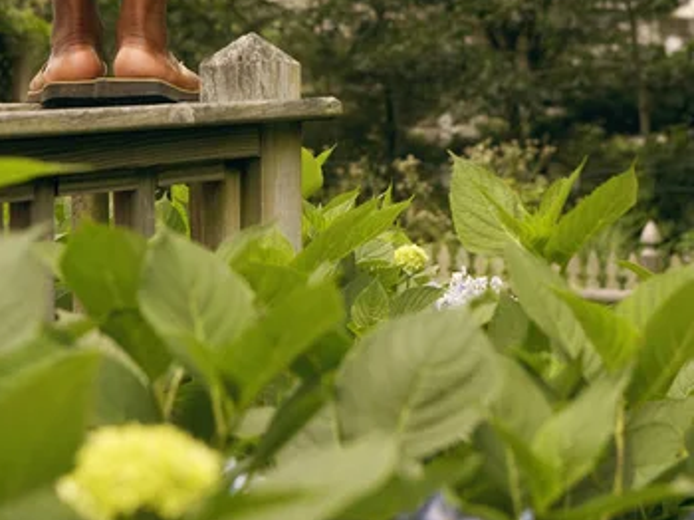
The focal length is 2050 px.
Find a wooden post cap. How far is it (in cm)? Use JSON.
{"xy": [248, 72], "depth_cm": 219.2}
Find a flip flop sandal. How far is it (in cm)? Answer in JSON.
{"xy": [143, 90], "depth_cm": 204.9}
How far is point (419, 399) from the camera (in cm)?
122.2
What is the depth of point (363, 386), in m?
1.226
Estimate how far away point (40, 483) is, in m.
1.119
